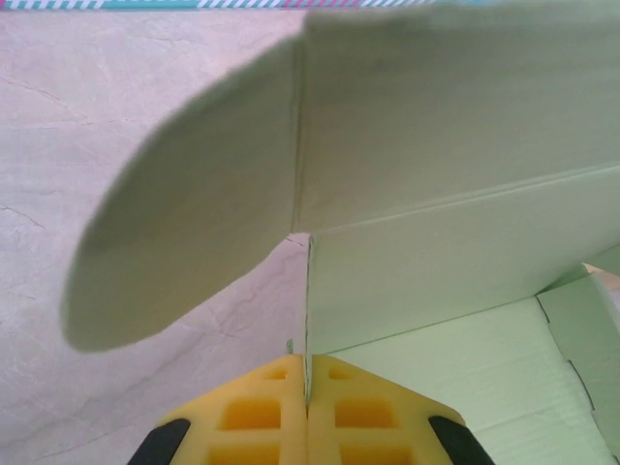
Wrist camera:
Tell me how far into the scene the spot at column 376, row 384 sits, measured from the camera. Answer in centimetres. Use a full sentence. The spot at column 376, row 384 has a depth from the camera of 7 centimetres.
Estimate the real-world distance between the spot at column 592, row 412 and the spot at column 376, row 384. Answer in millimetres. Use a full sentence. The distance from the spot at column 592, row 412 to the spot at column 376, row 384 is 180 millimetres.
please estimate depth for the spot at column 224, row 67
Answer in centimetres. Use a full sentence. Looking through the camera, the spot at column 224, row 67 is about 32 centimetres away.
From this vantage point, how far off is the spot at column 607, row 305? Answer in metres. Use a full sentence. The distance from the camera to the spot at column 607, row 305 is 0.18 metres.
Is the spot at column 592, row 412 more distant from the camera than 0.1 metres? yes
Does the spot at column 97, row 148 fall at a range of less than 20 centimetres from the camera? no
